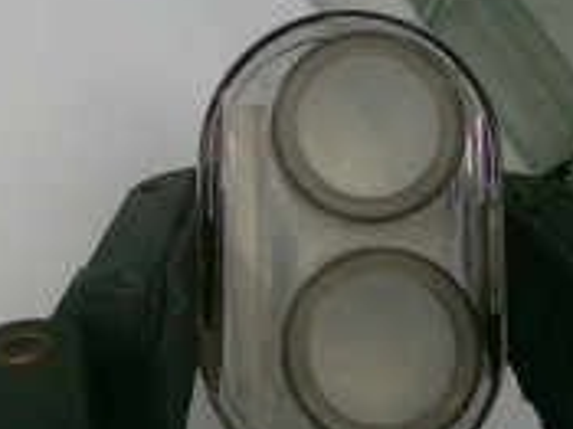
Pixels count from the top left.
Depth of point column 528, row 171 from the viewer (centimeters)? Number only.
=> 16.4
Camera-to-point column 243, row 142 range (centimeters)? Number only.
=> 8.5
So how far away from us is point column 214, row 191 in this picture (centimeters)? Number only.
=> 8.5
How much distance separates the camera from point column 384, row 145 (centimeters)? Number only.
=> 8.2
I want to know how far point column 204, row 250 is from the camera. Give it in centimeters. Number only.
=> 8.6
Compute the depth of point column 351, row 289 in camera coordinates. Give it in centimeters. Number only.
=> 8.1
